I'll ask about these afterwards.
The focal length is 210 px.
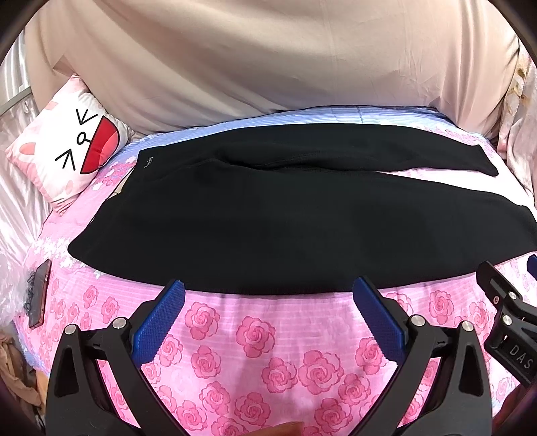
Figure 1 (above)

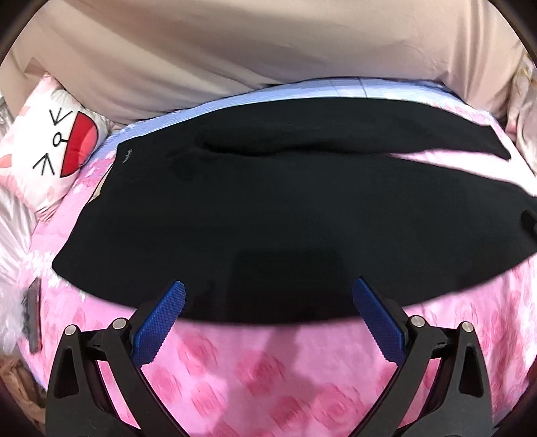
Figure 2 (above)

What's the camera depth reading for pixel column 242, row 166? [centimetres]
Somewhere near 23.3 cm.
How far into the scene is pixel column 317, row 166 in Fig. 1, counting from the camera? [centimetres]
The camera is 29.0 cm from pixel column 317, row 166 in Fig. 1.
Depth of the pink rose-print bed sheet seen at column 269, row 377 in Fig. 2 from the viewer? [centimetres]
About 12.1 cm from the camera.
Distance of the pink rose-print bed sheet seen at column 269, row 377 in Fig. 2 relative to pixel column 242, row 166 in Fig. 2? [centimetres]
Approximately 21.3 cm.
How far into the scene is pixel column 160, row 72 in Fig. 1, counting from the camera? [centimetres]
Approximately 34.9 cm.
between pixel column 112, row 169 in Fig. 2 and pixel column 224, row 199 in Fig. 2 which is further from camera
Pixel column 112, row 169 in Fig. 2, by depth.
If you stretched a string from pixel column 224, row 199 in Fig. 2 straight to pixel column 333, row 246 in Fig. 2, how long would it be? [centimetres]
Approximately 12.1 cm.
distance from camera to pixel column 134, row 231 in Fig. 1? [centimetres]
Its depth is about 25.7 cm.
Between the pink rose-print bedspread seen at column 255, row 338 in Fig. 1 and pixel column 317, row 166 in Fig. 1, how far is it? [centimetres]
It comes to 24.0 cm.
